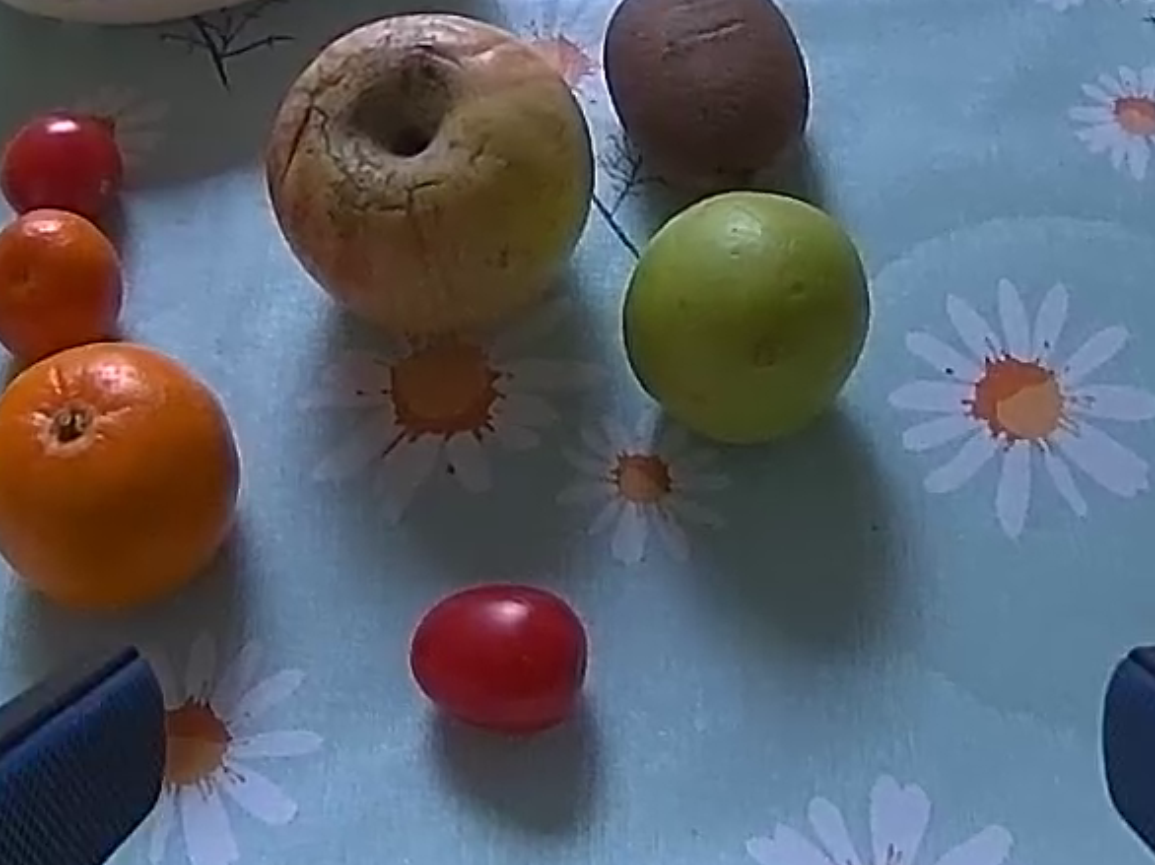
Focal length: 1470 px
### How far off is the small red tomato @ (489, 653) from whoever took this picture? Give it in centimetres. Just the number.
28.2

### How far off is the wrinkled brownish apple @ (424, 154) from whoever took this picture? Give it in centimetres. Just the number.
31.0

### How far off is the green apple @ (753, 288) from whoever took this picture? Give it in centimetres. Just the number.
30.0

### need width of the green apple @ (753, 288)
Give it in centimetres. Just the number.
5.0

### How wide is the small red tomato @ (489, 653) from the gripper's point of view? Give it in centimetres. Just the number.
3.5

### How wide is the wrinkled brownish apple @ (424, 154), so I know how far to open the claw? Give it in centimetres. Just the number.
7.2

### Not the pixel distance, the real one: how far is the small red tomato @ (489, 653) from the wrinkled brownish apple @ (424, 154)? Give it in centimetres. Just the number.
10.5

